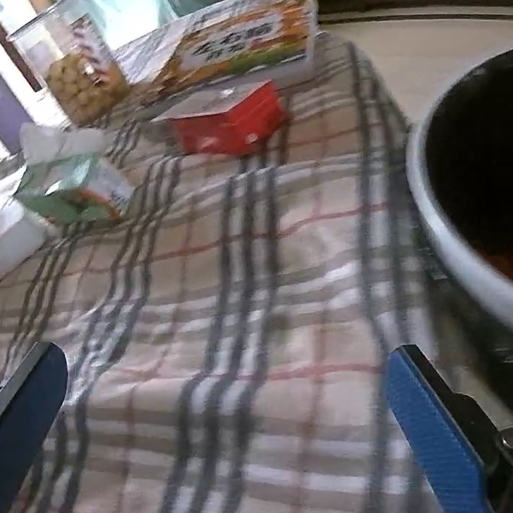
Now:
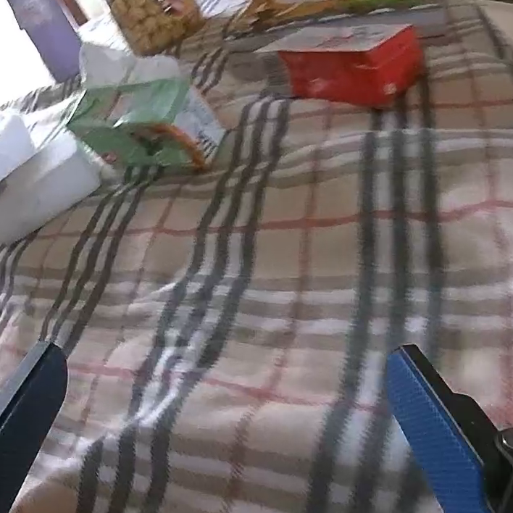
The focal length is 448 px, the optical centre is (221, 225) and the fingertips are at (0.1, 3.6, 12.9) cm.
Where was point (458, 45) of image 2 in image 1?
[320, 87]
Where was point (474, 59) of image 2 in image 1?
[329, 99]
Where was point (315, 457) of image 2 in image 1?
[178, 411]
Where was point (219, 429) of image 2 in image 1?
[117, 398]
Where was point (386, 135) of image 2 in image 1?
[243, 177]
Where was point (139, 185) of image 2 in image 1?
[73, 238]
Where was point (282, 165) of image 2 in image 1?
[171, 210]
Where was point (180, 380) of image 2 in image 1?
[95, 371]
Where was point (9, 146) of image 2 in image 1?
out of view
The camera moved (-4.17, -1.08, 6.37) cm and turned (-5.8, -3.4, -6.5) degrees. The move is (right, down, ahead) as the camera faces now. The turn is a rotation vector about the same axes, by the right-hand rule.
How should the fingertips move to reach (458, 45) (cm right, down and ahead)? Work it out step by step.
Same point in image 1: (320, 87)
Lens distortion: too large to triangulate
Depth ≈ 22.7 cm
Right of the camera ≈ 14.3 cm
Down from the camera ≈ -10.9 cm
From the fingertips = (right, down, depth) − fingertips = (14.3, -10.9, 22.7) − (0.1, 3.6, 12.9) = (14.2, -14.5, 9.8) cm
Is that point where the fingertips would close? no
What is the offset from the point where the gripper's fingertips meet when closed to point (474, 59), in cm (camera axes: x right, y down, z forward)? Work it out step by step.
Same point in image 1: (329, 99)
Lens distortion: too large to triangulate
Depth ≈ 20.7 cm
Right of the camera ≈ 14.0 cm
Down from the camera ≈ -9.2 cm
From the fingertips = (right, down, depth) − fingertips = (14.0, -9.2, 20.7) − (0.1, 3.6, 12.9) = (13.9, -12.8, 7.8) cm
Is that point where the fingertips would close? no
